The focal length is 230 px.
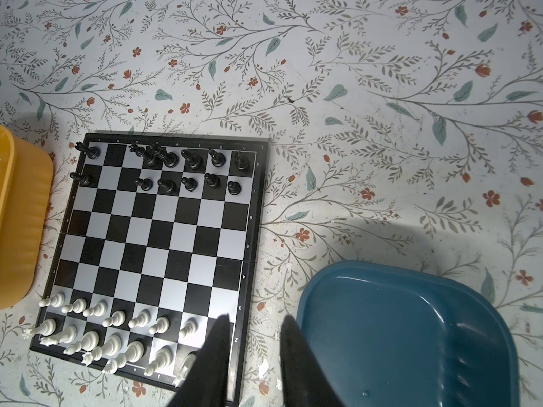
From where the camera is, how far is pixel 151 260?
28.0 cm

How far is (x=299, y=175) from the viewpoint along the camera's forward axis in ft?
0.977

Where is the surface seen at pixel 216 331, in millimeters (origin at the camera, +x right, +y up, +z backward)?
(-20, -43, -82)

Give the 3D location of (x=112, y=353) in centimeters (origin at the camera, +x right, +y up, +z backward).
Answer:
(-18.7, -16.4, -25.8)

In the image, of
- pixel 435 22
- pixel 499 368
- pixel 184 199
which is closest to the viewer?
pixel 499 368

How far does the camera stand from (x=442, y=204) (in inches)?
10.83

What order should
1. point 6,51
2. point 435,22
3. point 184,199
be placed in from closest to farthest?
point 184,199 < point 435,22 < point 6,51

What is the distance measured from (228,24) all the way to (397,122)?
0.286 meters

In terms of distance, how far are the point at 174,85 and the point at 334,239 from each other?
0.315m

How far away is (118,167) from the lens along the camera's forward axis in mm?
309

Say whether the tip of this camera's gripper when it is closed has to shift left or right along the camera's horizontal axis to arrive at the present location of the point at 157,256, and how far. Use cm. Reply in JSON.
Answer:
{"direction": "left", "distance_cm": 13.8}

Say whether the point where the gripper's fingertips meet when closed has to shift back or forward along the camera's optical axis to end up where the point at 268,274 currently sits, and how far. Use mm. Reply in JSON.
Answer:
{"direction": "forward", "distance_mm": 185}

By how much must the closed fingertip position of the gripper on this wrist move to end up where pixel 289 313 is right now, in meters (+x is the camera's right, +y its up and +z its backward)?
(0.028, -0.071, -0.176)

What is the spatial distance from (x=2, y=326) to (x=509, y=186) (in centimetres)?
67.5

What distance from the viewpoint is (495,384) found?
0.198 meters

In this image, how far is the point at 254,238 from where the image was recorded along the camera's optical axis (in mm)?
275

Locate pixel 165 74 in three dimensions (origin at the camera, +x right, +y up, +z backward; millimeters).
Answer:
(-170, 192, -347)

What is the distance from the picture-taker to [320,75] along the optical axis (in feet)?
1.046

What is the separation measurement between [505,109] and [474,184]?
0.095 metres

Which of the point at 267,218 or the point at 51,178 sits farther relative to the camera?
the point at 51,178

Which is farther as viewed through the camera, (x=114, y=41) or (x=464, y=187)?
(x=114, y=41)

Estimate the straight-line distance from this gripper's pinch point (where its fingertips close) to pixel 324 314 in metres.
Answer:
0.193

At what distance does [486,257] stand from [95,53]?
62.2 centimetres

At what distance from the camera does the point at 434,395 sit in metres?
0.241

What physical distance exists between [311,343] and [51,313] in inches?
13.09

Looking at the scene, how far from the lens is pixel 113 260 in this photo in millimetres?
286

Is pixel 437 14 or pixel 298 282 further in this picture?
pixel 437 14
